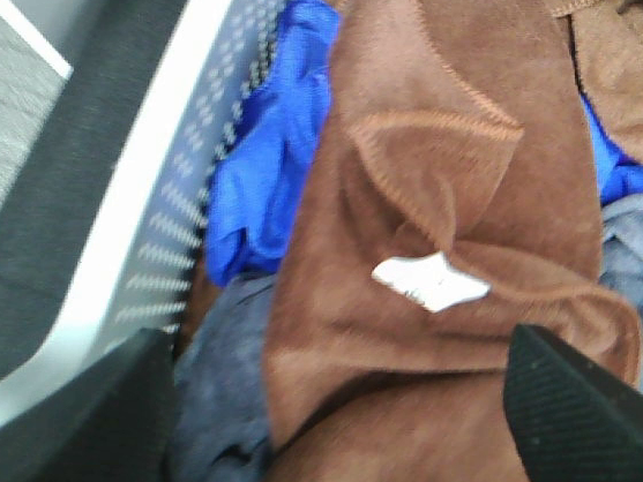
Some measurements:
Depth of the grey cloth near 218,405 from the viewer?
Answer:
10.2 in
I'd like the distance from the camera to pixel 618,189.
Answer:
12.1 in
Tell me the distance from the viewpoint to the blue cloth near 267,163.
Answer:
10.0 in
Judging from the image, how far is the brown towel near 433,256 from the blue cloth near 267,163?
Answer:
4.0 in
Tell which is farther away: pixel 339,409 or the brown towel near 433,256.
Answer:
pixel 339,409
